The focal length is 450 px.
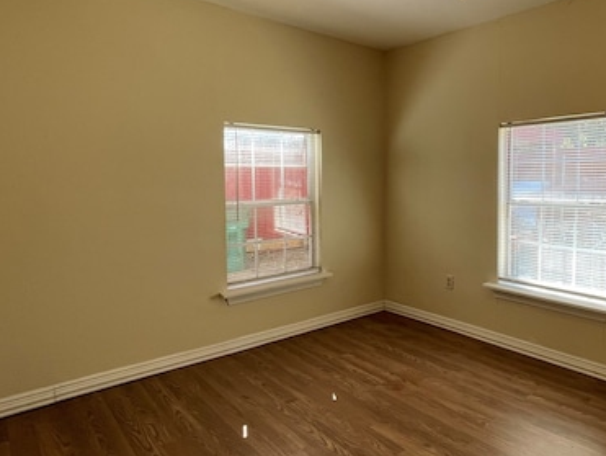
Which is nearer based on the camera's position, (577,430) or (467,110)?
(577,430)

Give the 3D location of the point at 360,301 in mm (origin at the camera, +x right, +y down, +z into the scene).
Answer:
(588, 706, 4306)

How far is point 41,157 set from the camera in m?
2.88

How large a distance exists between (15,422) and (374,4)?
3348 millimetres

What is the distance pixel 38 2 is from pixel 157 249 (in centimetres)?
157

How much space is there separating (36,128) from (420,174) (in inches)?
109

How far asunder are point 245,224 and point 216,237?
0.30m

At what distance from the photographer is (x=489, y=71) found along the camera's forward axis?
3.26 meters

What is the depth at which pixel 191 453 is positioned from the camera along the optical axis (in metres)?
2.34

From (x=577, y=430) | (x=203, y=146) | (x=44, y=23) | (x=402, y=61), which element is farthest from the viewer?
(x=402, y=61)

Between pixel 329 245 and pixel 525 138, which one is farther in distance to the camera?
pixel 329 245

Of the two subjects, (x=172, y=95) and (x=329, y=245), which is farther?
(x=329, y=245)

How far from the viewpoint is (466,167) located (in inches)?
138

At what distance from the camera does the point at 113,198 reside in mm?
3097

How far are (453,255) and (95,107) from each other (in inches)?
110

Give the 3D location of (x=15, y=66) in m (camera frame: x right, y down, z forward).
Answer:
(-1.52, -0.90, 2.77)

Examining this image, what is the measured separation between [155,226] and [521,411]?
261 centimetres

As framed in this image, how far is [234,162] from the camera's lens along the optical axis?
3.59 meters

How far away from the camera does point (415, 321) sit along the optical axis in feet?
13.4

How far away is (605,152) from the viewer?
2.59 metres

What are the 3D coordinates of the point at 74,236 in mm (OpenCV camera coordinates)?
(-1321, 40, 3004)

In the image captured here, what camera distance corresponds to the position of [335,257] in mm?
4104

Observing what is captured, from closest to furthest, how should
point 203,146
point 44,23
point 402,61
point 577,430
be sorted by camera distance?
point 577,430 < point 44,23 < point 203,146 < point 402,61
